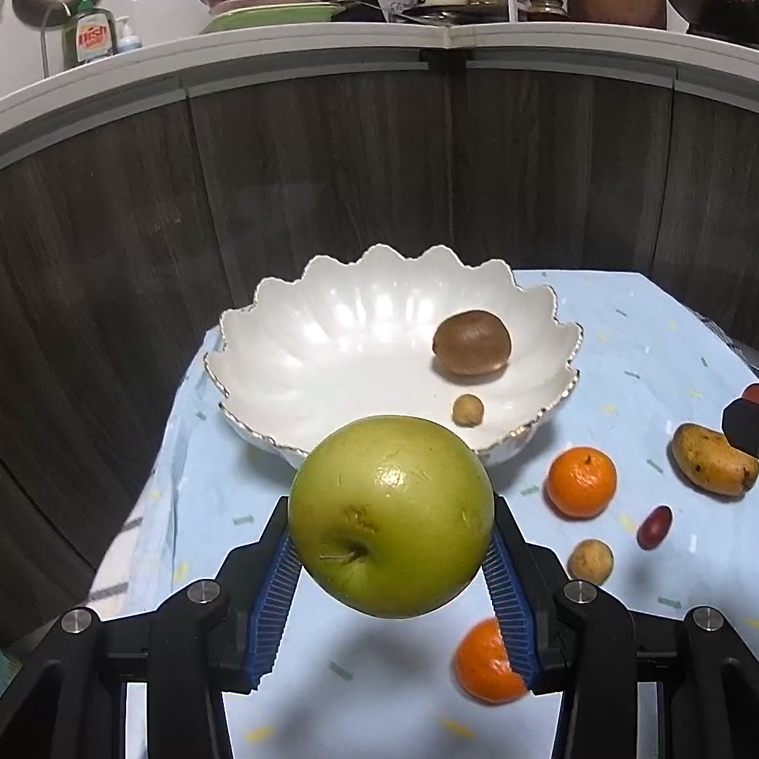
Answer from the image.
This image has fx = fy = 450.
From the camera's view, a person staring at the kiwi hears 'look at the small red fruit at column 653, row 526'. Which way do they turn, left or right?
right
If a horizontal line swept up the image from its bottom edge, which would it touch first, the kiwi or the small red fruit at column 653, row 526?
the small red fruit
With depth measured from the camera, does `depth(the small red fruit at column 653, row 526) > depth(the green apple)` hold?
yes
Is the right half of the image free of the small red fruit at column 653, row 526?
no
